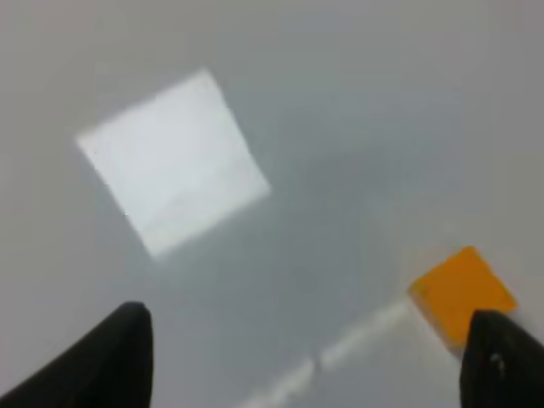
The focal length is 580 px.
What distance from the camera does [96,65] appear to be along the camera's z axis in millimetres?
408

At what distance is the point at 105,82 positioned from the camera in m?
0.41

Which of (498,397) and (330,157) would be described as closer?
(498,397)

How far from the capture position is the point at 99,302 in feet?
1.20

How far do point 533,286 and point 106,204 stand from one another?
0.921 feet

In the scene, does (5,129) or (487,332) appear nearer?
(487,332)

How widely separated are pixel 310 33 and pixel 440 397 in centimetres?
26.1

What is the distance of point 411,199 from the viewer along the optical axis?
0.39 m

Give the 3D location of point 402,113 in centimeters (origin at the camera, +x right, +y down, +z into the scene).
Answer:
(9.1, -6.3, 40.3)

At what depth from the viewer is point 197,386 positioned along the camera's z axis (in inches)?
13.85

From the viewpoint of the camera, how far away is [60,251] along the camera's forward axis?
37.2cm

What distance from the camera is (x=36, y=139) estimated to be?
39.2cm

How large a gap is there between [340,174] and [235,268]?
0.10 metres

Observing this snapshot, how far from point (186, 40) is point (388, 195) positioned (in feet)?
0.59

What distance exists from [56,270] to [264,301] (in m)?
0.13

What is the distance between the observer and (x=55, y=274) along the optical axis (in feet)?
1.21

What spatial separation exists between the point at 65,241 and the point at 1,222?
43 mm

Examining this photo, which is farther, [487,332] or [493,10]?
[493,10]

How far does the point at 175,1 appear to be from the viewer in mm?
423

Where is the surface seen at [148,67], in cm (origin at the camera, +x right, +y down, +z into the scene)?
(-8.6, -9.6, 40.9)

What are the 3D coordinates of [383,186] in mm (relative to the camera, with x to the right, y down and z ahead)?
(75, -12, 389)
